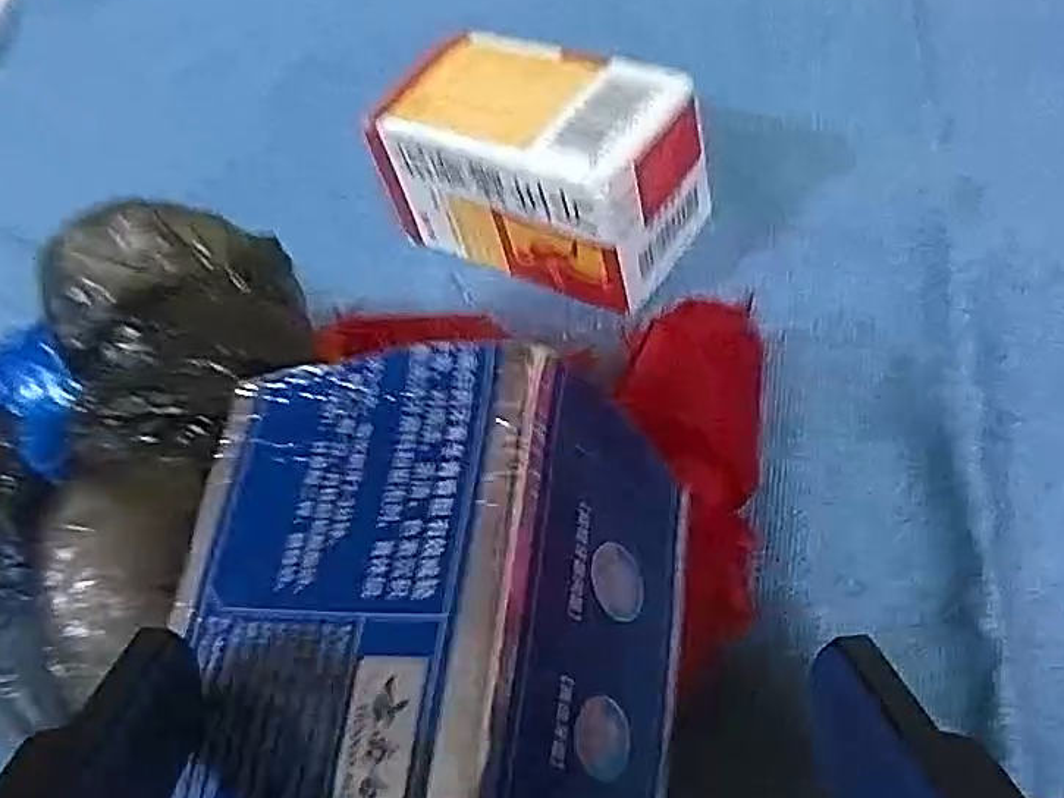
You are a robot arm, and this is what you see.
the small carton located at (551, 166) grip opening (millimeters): 62
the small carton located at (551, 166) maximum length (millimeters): 94
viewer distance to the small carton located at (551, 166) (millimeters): 208
